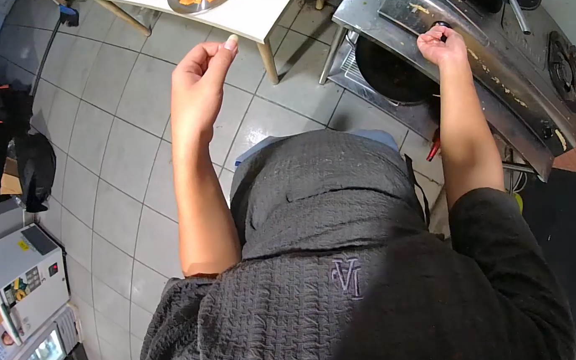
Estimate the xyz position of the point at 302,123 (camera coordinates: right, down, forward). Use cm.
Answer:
(7.2, -29.9, 133.3)

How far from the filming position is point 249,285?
21.7 centimetres

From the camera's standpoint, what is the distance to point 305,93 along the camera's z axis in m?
1.289

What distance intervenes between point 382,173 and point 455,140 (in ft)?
0.396

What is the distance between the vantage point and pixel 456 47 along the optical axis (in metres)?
0.332

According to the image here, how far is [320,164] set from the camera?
355 mm

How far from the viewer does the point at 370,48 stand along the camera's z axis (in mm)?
1013

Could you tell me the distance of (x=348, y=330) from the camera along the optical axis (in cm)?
16.6

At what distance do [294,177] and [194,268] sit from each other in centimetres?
18.5

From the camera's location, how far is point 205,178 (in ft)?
0.960

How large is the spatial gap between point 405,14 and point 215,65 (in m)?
0.435

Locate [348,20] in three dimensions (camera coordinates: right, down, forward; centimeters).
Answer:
(12.8, -36.7, 49.3)

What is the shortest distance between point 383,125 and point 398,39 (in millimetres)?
792

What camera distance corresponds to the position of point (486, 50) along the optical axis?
38.6cm

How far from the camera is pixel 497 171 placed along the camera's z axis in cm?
27.0

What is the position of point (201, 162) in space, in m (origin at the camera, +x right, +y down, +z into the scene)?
(-0.099, -0.021, 0.284)

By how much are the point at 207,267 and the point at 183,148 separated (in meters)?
0.157

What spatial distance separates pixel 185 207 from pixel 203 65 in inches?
6.61
